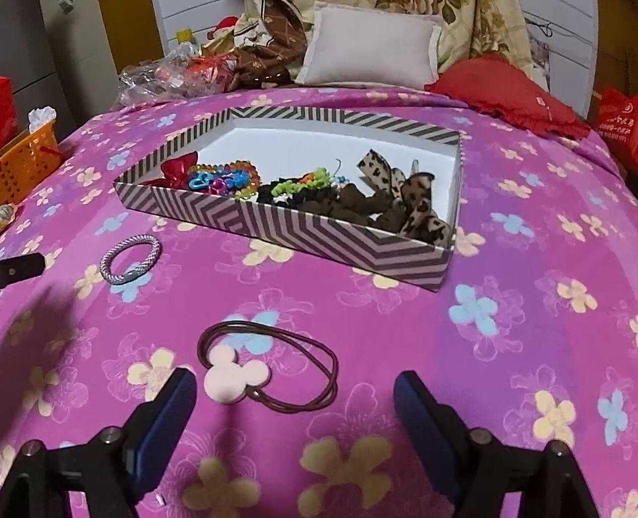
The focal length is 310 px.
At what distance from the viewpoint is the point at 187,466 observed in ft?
0.368

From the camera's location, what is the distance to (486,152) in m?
0.358

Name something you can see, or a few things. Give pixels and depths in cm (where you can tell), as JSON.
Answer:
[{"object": "pink flowered bedspread", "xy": [528, 330], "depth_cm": 16.1}, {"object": "pale mouse-shaped charm", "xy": [234, 380], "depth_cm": 14.3}, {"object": "brown hair tie", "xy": [306, 350]}, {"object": "striped box", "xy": [286, 226], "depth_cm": 20.4}]

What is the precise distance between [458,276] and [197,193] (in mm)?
203

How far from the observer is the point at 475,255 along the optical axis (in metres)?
0.212

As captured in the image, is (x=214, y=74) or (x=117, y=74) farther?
(x=117, y=74)

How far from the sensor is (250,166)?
29.0cm

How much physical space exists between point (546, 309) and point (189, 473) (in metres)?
0.247

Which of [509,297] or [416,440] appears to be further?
[509,297]

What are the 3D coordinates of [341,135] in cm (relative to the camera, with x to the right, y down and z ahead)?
(3.2, -16.1, 37.1)

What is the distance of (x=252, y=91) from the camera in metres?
0.641

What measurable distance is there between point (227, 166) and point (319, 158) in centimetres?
10.1

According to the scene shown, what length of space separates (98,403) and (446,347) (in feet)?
0.697

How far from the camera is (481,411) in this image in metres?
0.128

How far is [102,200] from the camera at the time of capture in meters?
0.317

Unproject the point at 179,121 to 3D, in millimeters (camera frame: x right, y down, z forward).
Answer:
(-275, -291, 530)

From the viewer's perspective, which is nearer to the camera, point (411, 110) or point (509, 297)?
point (509, 297)

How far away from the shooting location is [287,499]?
103 millimetres
